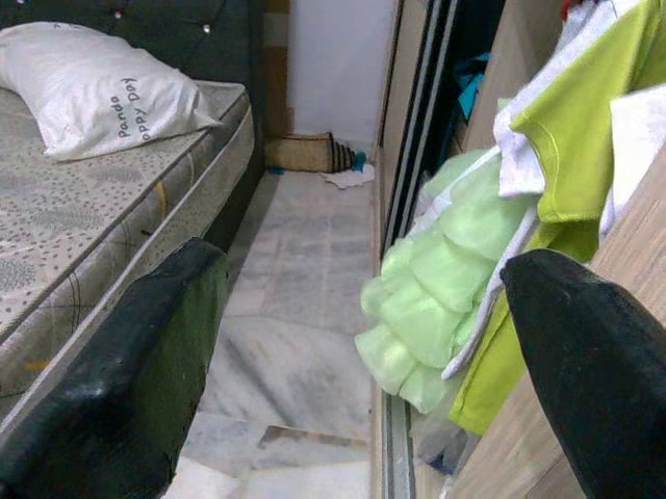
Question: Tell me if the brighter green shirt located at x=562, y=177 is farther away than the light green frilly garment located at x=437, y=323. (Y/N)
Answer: N.

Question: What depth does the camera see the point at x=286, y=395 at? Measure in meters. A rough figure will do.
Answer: 0.93

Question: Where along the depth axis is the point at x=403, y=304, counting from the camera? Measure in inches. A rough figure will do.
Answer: 25

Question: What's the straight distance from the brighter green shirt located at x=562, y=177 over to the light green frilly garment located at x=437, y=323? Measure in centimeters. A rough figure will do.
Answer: 27

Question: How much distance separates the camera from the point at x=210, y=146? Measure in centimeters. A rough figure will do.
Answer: 102

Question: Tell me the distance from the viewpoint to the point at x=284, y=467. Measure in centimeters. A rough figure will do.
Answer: 81

